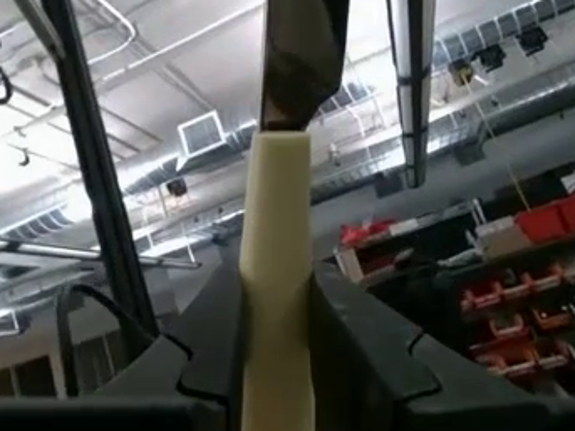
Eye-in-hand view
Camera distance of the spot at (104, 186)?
65.7 centimeters.

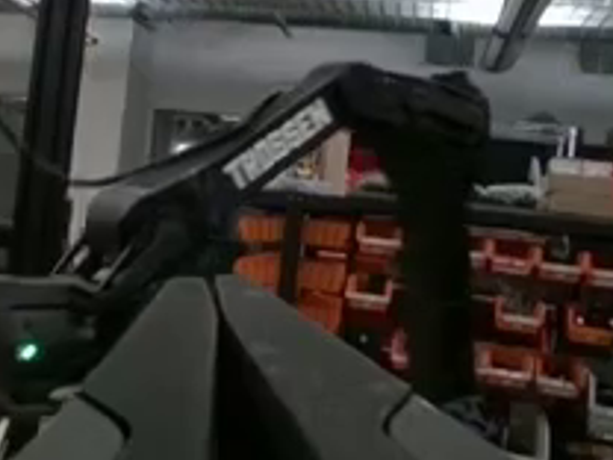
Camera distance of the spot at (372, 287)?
261.6 centimeters.

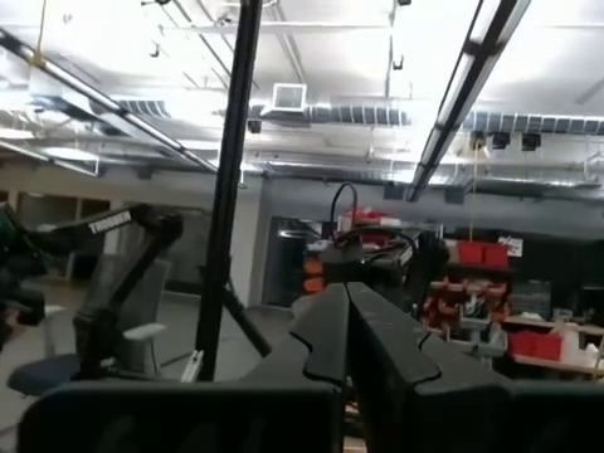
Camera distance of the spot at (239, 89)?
80.8 centimeters.

